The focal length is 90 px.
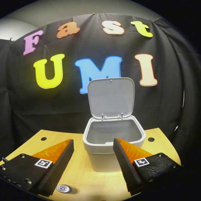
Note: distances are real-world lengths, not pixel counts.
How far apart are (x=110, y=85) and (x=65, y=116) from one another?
1.571ft

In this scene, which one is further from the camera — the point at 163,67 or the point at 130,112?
the point at 163,67

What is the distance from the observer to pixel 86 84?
0.59 m

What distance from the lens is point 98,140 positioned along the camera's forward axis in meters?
0.40

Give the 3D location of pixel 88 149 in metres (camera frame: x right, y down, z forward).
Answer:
(-0.031, 0.161, 0.220)

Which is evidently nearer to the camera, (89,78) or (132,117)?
(132,117)

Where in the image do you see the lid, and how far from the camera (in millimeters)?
(111, 98), 356 millimeters

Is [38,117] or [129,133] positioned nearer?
[129,133]

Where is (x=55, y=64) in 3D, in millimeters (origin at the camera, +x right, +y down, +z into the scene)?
(-314, -294, 524)

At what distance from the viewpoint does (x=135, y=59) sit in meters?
0.56

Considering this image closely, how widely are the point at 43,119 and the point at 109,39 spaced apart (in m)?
0.92

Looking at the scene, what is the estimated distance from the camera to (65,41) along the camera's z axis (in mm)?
497

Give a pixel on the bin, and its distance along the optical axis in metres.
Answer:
(110, 151), 0.211 metres

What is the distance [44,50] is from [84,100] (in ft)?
1.83

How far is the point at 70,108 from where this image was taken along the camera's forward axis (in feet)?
2.06

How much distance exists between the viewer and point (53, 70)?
0.53 meters

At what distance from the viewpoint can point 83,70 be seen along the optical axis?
56.7cm

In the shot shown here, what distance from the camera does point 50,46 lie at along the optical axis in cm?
47.8

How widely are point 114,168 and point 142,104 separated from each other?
1.793ft
